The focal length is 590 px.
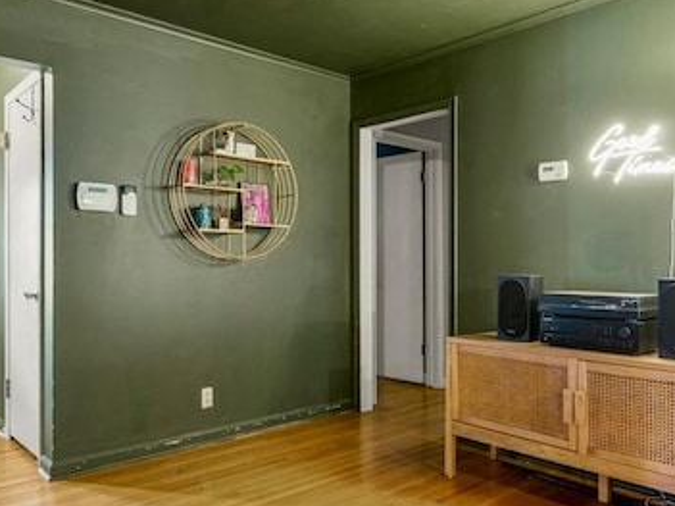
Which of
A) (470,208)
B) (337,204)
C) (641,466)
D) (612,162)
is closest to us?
(641,466)

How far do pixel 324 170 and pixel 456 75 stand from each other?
116cm

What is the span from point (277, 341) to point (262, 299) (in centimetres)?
33

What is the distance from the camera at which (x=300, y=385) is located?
13.9ft

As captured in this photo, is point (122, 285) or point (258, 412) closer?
point (122, 285)

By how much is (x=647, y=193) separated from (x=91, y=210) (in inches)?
114

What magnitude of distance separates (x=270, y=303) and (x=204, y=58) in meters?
1.65

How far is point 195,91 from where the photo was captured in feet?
12.1

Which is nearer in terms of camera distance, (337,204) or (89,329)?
(89,329)

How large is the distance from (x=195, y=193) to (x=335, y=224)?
122cm

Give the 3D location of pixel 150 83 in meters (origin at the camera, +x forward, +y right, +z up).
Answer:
(3.49, -1.11, 1.00)

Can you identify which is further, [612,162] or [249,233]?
[249,233]

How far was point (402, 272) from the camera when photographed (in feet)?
18.7

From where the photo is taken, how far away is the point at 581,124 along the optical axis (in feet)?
10.7

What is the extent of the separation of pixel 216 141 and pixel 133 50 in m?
0.71

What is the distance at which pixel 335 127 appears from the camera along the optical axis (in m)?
4.53

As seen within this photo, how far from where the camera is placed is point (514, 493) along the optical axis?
296 centimetres

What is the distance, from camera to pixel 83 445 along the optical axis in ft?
10.3

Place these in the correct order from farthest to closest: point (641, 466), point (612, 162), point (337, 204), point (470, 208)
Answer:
point (337, 204), point (470, 208), point (612, 162), point (641, 466)

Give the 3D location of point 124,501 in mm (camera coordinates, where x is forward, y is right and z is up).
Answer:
(2766, -1038, -1205)

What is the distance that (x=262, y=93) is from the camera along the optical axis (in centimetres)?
405

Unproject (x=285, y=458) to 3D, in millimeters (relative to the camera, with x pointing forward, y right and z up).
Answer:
(3399, -309, -1212)

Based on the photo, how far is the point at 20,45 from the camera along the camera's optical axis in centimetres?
298
